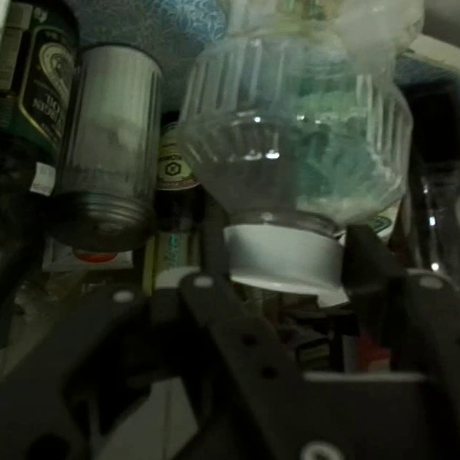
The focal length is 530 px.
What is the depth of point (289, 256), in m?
0.148
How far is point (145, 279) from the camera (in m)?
0.434
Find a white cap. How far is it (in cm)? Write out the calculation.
Pixel: (285, 259)
Edges: (226, 243), (340, 275)
Apparent size = sqrt((340 - 226)**2 + (275 - 243)**2) = 118 px
True size ~ 3.4 cm
Distance from the camera = focal length * true size / apparent size = 530 * 3.4 / 118 = 15.3 cm
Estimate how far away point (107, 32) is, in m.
0.373
